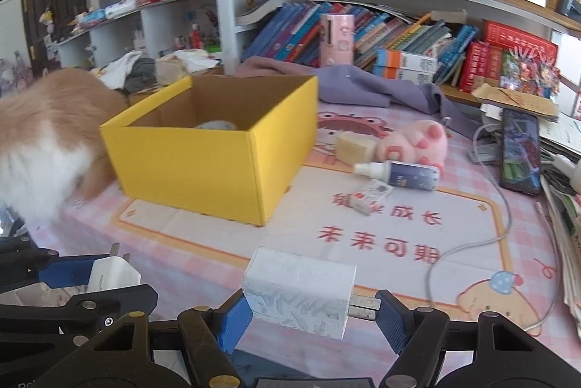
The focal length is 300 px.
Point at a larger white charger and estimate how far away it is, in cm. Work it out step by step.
Position in the image: (300, 298)
Opposite edges: (242, 280), (349, 304)
Apparent span = √((349 − 242)² + (304 − 280)²) = 110 px
True span ≈ 4.6 cm
Distance from the camera = focal length × true span / apparent span = 300 × 4.6 / 110 = 12.5 cm
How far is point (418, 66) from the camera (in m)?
0.61
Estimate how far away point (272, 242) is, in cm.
32.2
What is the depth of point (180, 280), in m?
0.30
